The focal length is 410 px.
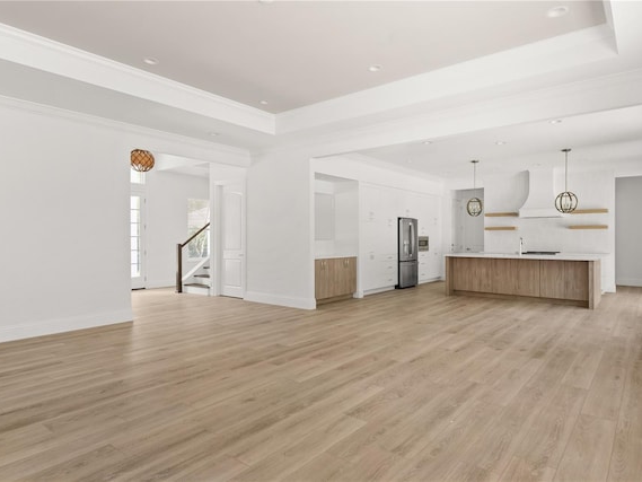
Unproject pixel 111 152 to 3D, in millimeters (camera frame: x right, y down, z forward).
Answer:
(-2849, -1196, 5629)

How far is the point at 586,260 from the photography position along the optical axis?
665 cm

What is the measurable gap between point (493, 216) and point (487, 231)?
453 millimetres

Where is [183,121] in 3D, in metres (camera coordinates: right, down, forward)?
(-1.82, -1.59, 5.47)

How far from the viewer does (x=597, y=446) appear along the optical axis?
2.22 m

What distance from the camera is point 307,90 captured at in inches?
201

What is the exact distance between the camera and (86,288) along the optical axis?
211 inches

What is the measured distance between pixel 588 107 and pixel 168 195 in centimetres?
895

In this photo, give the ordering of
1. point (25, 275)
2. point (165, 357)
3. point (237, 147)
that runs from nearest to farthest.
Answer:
point (165, 357) → point (25, 275) → point (237, 147)

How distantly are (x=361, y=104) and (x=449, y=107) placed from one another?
42.4 inches

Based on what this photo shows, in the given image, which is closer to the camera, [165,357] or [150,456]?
[150,456]

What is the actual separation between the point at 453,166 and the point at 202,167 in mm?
5787

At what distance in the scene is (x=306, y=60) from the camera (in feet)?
14.0

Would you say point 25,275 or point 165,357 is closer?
point 165,357

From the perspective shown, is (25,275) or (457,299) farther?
(457,299)

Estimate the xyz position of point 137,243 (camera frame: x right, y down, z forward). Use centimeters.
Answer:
(-426, 5, 960)

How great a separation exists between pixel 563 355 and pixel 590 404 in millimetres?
1307

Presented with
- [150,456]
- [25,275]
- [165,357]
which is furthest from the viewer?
[25,275]

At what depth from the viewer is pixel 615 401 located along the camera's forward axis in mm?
2828

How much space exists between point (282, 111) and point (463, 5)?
10.5 feet

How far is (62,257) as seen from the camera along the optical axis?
5165 mm

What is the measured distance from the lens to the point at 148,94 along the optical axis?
4.65 m

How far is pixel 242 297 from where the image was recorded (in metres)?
7.86
